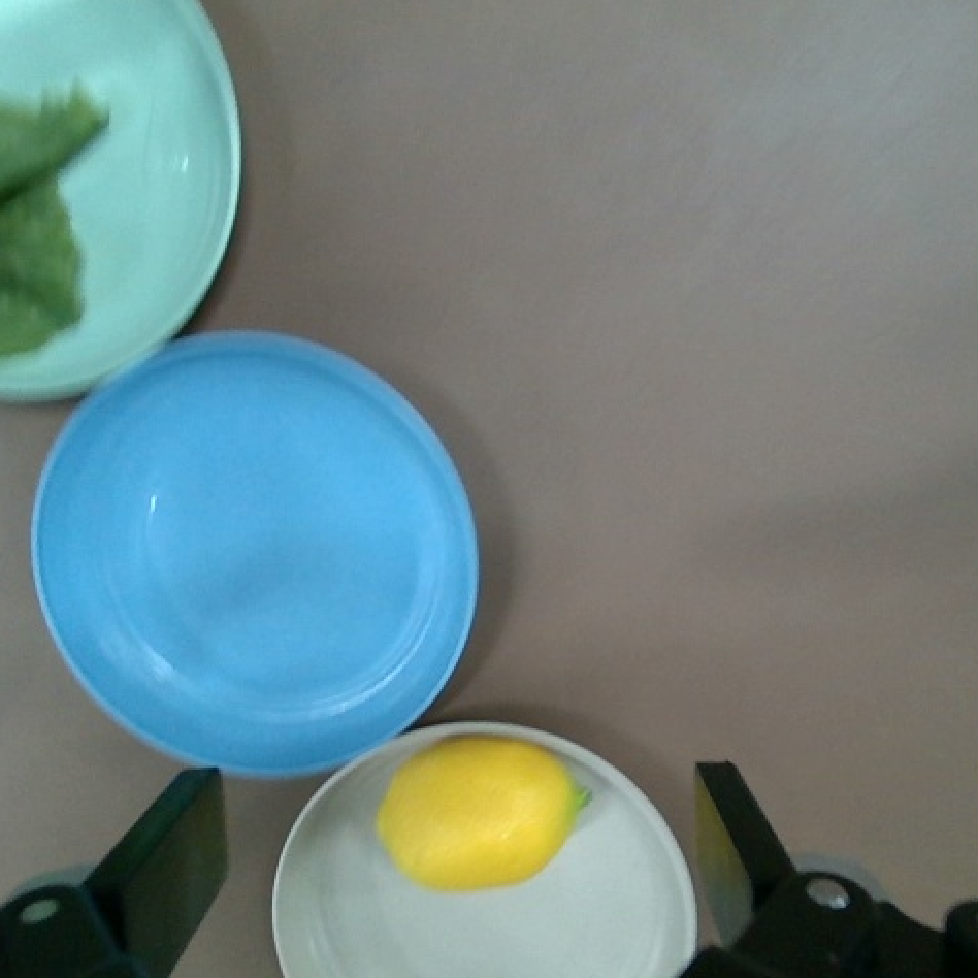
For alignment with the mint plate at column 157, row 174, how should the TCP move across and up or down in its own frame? left 14.7 cm; up 17.6 cm
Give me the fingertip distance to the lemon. 18.9 cm
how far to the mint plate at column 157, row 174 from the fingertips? 31.3 cm
